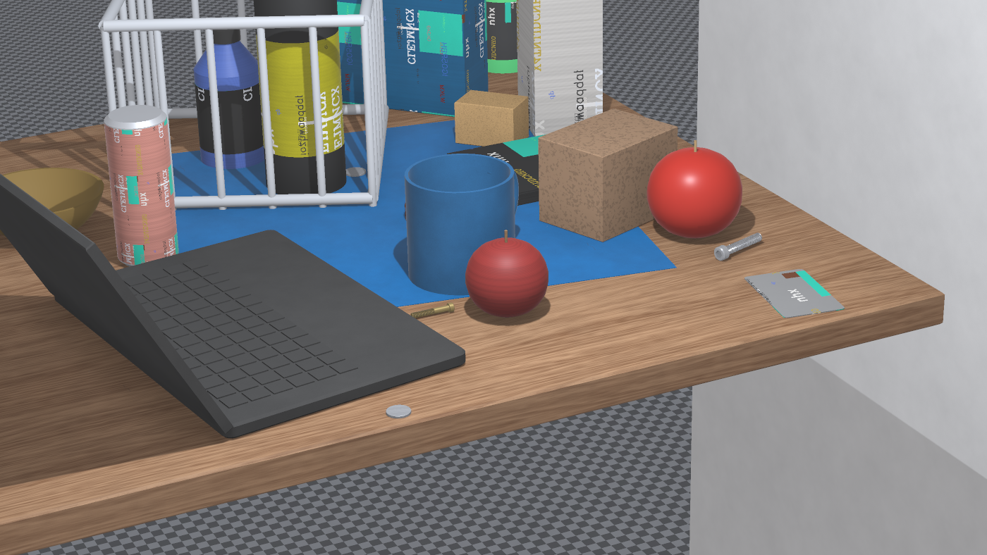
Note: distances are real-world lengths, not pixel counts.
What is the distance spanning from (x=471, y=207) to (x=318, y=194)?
25.9cm

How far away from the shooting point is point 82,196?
1.966 m

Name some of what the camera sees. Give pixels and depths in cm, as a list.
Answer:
- coin (398, 411): 160.0 cm
- laptop (232, 320): 172.9 cm

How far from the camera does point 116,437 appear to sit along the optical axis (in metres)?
1.577

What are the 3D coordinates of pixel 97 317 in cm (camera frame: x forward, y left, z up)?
(166.7, 30.7, -3.1)

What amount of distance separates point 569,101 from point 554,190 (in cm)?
23.7

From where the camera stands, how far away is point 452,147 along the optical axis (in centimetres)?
211.7

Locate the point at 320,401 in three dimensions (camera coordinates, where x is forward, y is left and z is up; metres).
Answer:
(1.602, 0.129, -0.092)

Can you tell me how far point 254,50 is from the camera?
17.124 feet

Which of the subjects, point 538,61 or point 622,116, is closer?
point 622,116

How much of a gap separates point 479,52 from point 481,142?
130 millimetres

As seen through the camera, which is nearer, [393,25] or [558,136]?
[558,136]

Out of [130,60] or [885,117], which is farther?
[885,117]

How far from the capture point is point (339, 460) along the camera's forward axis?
1572 mm

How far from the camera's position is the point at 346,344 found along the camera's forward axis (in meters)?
1.683

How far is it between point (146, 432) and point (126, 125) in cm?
33.2

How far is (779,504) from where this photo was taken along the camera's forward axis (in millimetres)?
2551

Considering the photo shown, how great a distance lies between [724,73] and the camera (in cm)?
246.9
